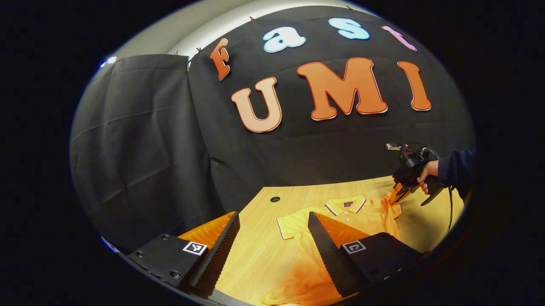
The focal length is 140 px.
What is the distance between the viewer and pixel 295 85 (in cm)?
57.7

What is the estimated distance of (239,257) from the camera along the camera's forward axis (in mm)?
354

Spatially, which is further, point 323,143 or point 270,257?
point 323,143

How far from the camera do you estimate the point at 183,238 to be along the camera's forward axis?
0.08m

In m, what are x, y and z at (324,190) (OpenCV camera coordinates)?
(0.274, 0.206, 0.669)

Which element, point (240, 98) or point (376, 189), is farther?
point (240, 98)

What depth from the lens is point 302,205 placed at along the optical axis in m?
0.60

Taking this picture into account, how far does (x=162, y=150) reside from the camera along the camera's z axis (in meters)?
0.62

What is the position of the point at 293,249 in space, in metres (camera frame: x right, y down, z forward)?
(0.071, 0.359, 0.357)

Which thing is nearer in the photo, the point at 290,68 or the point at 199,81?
the point at 290,68

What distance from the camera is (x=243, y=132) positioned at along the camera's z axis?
0.80 metres

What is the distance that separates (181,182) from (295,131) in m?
0.76

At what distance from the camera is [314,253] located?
310 mm

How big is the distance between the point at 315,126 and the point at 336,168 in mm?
282

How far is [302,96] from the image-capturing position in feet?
1.93

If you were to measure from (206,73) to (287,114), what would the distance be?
0.69m

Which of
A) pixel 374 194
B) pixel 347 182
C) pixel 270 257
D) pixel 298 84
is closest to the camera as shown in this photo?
pixel 270 257

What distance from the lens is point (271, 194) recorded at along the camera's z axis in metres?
0.80

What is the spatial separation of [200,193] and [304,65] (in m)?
1.05

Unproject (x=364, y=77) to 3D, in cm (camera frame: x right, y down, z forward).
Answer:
(42.5, -41.6, 41.7)

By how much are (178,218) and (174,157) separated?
0.45 metres

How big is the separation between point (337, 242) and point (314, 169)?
2.212ft

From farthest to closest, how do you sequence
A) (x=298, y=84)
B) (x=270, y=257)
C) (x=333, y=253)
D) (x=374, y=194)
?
(x=298, y=84) → (x=374, y=194) → (x=270, y=257) → (x=333, y=253)
